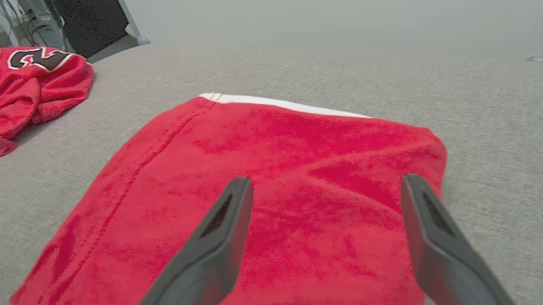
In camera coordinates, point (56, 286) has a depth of 0.165 metres.
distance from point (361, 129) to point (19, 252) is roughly 0.240 metres
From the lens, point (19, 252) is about 0.262 metres away.
